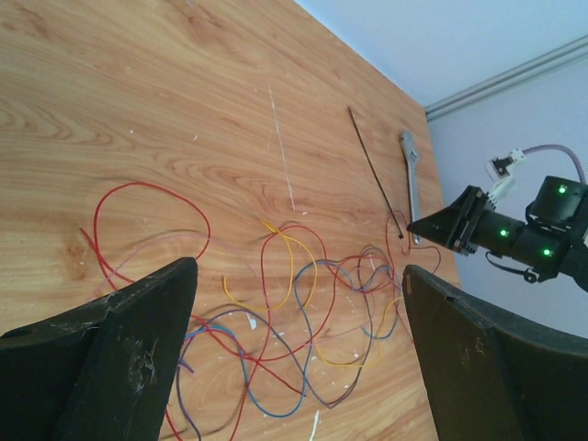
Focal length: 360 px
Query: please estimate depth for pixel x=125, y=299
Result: 9.7 cm
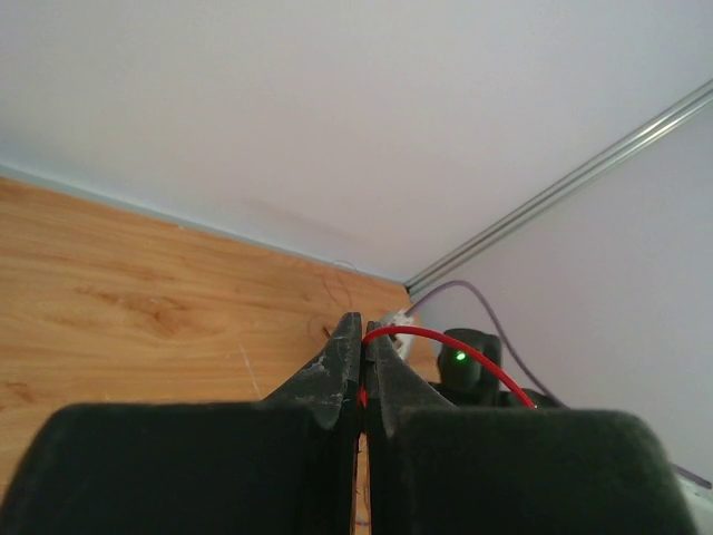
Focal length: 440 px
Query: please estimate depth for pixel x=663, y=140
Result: 89.6 cm
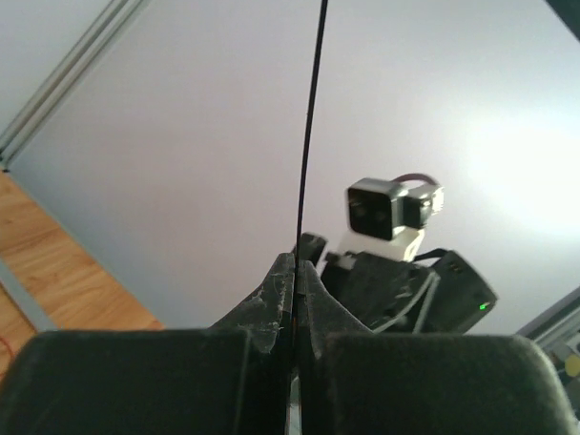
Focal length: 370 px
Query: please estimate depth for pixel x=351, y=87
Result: 70.4 cm
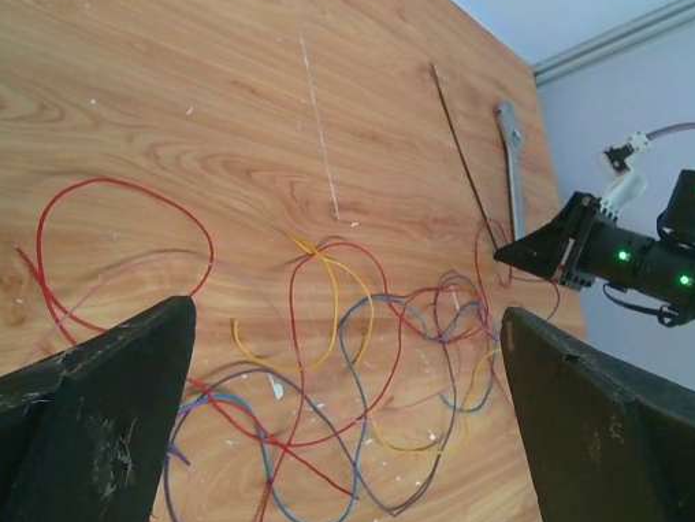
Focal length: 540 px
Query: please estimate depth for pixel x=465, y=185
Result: 62.4 cm
